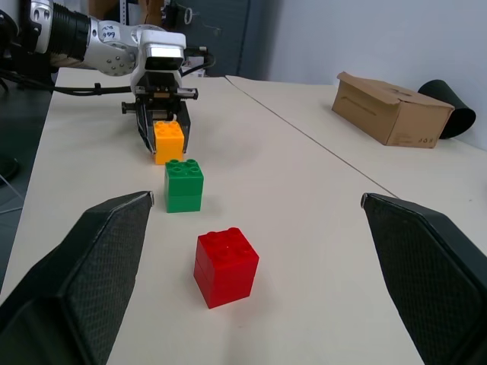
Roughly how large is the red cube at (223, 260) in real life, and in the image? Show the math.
True size ~ 4.8 cm
Endpoints: (214, 231), (237, 299)
Size in the image = sqrt((237 - 214)**2 + (299 - 231)**2) = 72 px
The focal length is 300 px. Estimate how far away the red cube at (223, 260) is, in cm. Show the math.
Distance = focal length * true size / size in the image = 300 * 4.8 / 72 = 20.0 cm
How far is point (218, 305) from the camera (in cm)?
19.6
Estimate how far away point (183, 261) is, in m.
0.226
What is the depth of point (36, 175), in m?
0.287
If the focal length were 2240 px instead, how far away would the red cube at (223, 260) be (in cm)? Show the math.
Distance = focal length * true size / size in the image = 2240 * 4.8 / 72 = 149.3 cm
